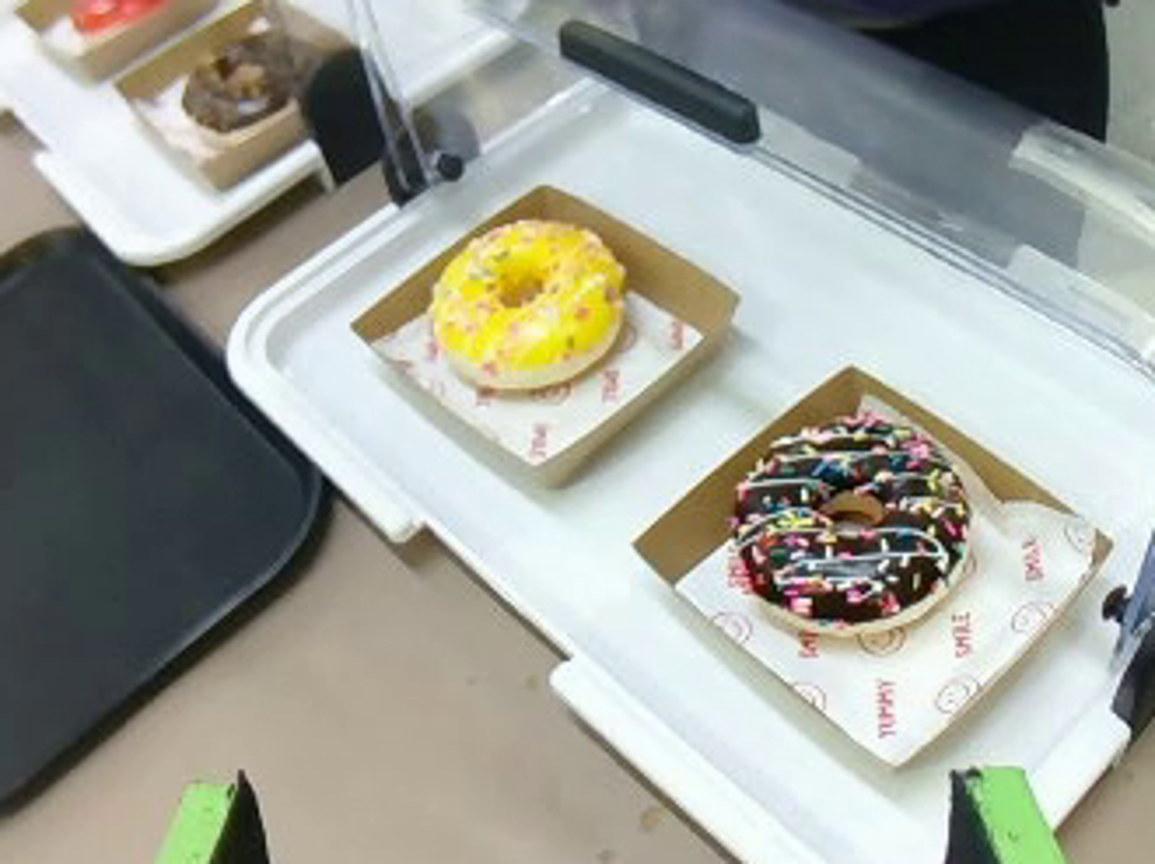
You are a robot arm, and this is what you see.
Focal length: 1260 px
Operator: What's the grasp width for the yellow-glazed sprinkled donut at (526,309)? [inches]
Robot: 3.6
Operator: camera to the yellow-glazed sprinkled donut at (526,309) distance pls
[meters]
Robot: 0.578
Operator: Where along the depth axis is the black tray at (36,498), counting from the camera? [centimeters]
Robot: 59.1
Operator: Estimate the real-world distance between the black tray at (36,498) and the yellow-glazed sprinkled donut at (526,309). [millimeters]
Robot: 277
